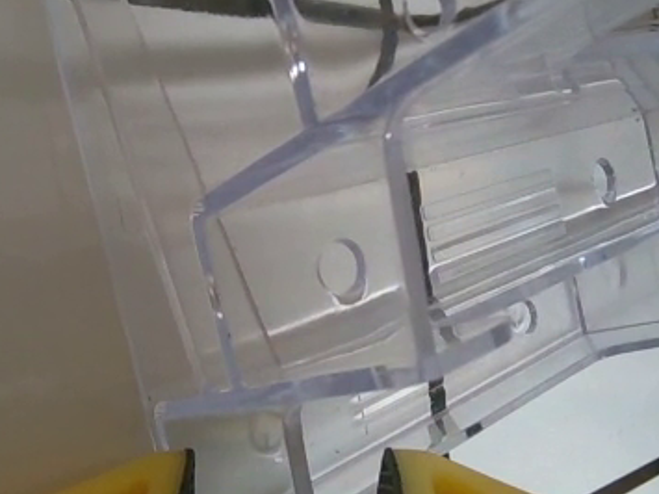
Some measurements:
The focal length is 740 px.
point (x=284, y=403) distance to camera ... 11 centimetres
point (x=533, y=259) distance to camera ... 16 centimetres
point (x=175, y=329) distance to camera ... 10 centimetres
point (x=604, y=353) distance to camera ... 17 centimetres
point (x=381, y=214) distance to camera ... 13 centimetres
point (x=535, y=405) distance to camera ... 15 centimetres
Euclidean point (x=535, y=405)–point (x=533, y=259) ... 3 centimetres
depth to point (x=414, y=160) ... 13 centimetres
